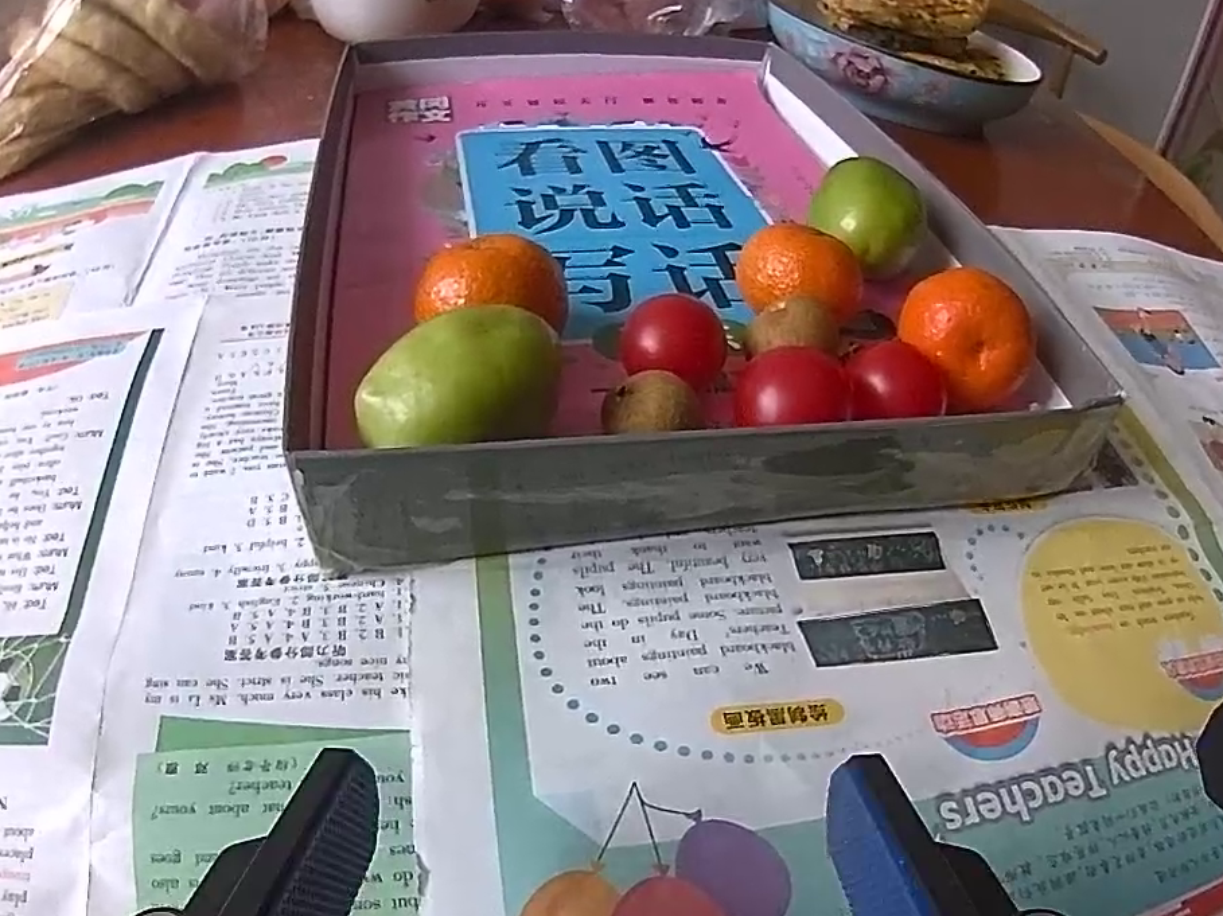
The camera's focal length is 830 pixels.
- For my lab report, what is the width of the large green fruit at (x=474, y=371)?
- 4.4cm
- I'm trying to figure out if the shallow box or the large green fruit at (x=474, y=371) is closer to the camera. Which?
- the large green fruit
